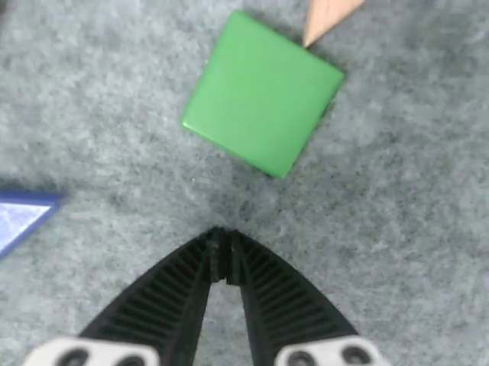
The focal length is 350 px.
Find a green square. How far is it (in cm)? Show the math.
Position in the image: (263, 91)
Edge pixels: (227, 151), (290, 41)
Span in the image = √((290 - 227)² + (151 - 41)²) = 127 px
Actual span ≈ 3.4 cm
Depth = focal length · actual span / span in the image = 350 · 3.4 / 127 = 9.4 cm
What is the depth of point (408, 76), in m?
0.105
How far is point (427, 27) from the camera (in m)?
0.101
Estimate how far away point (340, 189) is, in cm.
11.3
